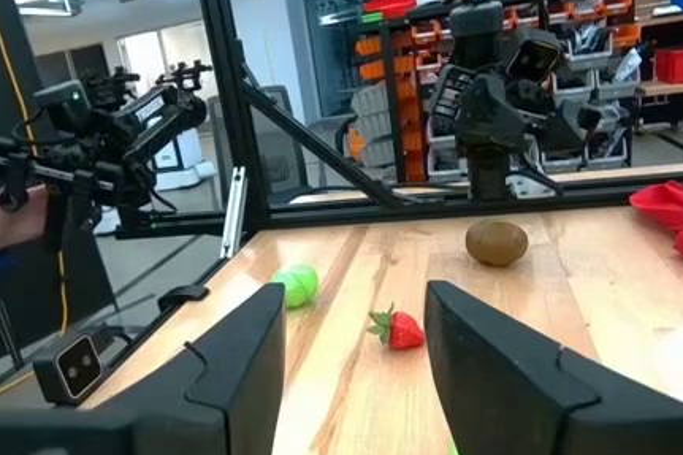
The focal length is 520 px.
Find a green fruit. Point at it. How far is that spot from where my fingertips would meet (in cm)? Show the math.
Where the fingertips would meet: pixel (354, 303), depth ≈ 10.9 cm
Green fruit: pixel (297, 276), depth ≈ 54.2 cm
Ahead = object depth - fingertip depth = 54.2 - 10.9 = 43.3 cm
Right of the fingertips ≈ -1.8 cm
Down from the fingertips ≈ 4.6 cm
Straight-line distance = sqrt(ahead^2 + right^2 + down^2) = sqrt(43.3^2 + (-1.8)^2 + 4.6^2) = 43.6 cm
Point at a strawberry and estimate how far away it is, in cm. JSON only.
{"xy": [400, 332], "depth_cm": 43.4}
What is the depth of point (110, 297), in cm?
294.6
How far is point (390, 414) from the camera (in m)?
0.368
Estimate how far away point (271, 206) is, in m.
0.870
